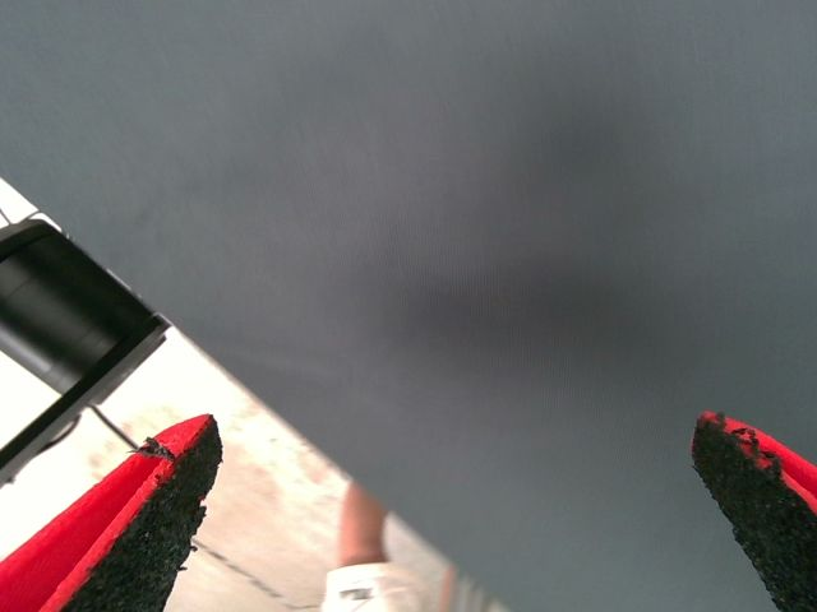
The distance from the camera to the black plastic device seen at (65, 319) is 0.492 m.
